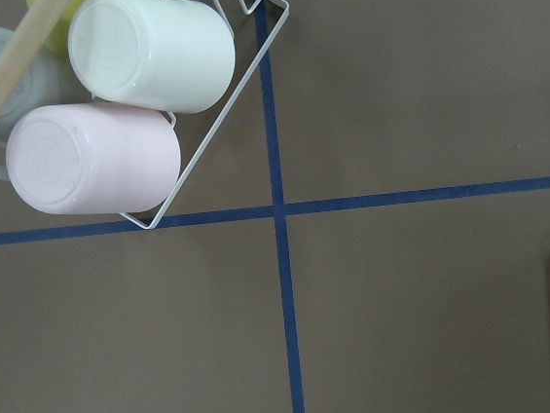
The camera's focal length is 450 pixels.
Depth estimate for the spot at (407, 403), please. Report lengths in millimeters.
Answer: Looks like 379 mm.
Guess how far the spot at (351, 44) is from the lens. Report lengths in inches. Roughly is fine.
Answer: Approximately 16 in.
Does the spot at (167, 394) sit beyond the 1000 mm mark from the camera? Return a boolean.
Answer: False
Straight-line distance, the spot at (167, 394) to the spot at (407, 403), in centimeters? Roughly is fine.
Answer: I get 20 cm.
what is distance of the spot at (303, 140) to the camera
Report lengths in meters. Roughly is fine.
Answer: 0.39 m or so.
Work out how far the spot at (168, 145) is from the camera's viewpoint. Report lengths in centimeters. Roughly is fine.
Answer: Somewhere near 29 cm.
